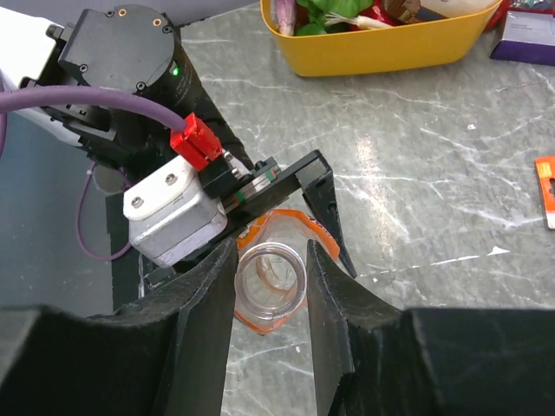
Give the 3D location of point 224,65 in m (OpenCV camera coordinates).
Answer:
(-0.106, -0.249, 0.601)

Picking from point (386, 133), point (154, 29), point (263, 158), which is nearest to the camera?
point (154, 29)

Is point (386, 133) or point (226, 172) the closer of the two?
point (226, 172)

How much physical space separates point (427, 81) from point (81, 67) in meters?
0.476

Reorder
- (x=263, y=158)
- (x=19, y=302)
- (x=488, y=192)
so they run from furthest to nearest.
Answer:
(x=19, y=302) → (x=263, y=158) → (x=488, y=192)

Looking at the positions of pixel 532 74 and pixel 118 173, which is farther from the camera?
pixel 118 173

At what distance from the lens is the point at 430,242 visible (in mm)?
462

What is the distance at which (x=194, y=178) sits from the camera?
0.162 metres

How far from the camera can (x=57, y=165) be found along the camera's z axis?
62.9 centimetres

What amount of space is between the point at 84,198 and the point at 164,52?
0.509m

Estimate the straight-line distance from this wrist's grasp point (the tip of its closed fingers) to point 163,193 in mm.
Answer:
58

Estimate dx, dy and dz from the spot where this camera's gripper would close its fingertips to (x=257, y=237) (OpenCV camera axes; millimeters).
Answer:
(-8, -3, 21)

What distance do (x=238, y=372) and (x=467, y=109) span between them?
1.640 ft

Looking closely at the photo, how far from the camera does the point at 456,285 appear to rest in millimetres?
443

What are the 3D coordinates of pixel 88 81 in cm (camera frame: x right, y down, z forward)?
(-10.7, -6.9, 18.5)

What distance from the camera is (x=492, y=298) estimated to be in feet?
1.414

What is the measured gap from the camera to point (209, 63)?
609 millimetres

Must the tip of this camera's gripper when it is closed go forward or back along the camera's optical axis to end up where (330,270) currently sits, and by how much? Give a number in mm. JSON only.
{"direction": "back", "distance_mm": 45}

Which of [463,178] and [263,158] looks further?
[263,158]

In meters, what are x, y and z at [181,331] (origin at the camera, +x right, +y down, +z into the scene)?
(-0.021, 0.026, 0.070)

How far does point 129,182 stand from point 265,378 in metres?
0.375

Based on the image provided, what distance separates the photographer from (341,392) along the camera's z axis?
0.067 meters

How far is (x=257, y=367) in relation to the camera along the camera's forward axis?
0.475m

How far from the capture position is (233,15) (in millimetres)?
623

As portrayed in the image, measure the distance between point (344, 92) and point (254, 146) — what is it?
0.546 feet

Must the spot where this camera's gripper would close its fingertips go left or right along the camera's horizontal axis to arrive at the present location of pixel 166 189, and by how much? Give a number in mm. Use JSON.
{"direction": "left", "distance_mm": 51}

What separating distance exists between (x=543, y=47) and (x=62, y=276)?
80.7cm
